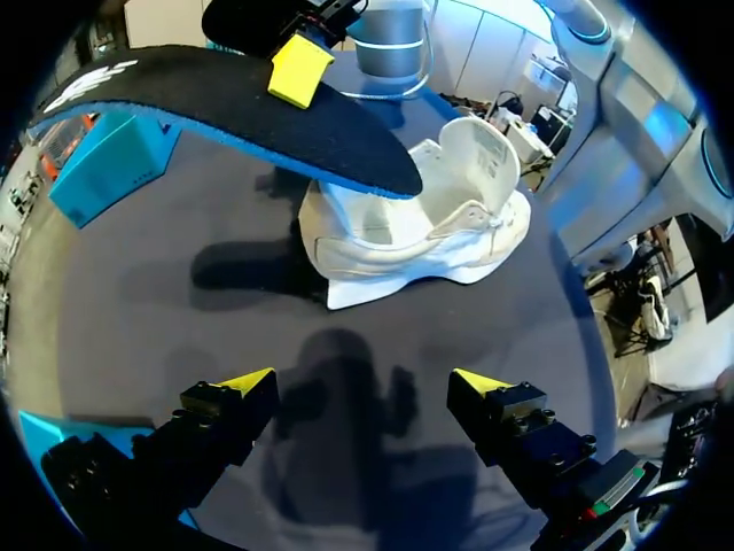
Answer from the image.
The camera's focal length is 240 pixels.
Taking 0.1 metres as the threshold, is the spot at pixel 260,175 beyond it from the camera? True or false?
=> True.
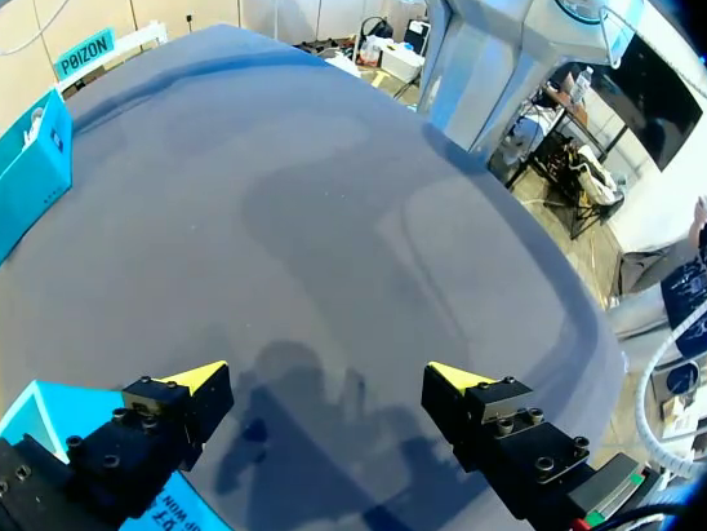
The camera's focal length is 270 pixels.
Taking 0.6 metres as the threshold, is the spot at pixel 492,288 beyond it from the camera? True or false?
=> False.
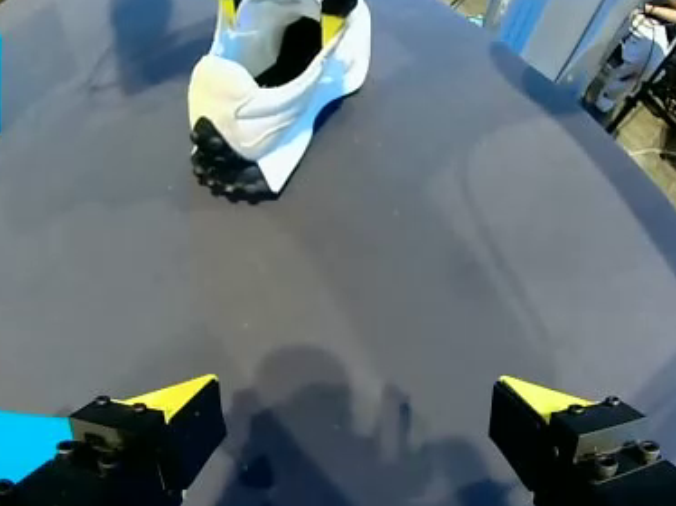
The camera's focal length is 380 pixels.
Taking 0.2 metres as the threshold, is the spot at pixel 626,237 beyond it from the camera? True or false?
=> True.
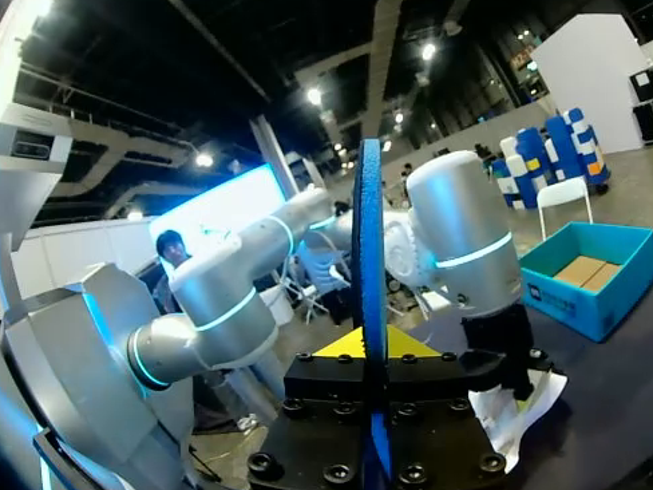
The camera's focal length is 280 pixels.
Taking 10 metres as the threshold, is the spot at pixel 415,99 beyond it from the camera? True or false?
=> False.
